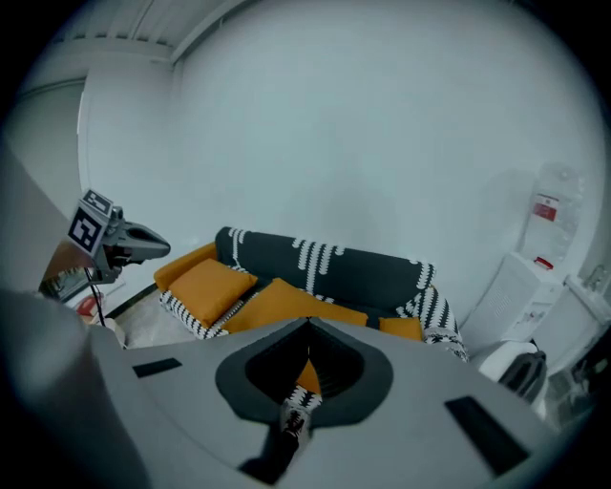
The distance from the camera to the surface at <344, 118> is 20.1 inches.
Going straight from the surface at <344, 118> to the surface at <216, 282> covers 41.0 inches.
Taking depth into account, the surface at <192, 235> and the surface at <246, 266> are 38.7 inches apart.
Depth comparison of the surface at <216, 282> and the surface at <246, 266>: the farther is the surface at <246, 266>.
